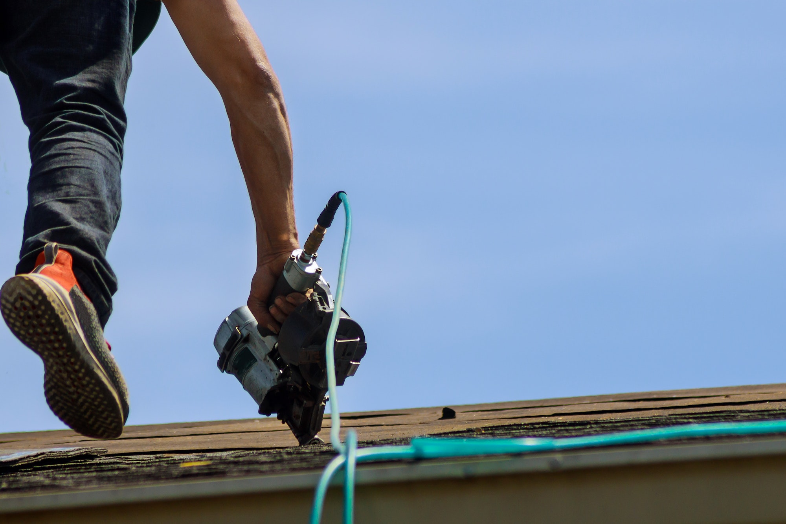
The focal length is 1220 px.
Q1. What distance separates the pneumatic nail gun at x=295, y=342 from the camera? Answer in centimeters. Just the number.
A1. 171.8

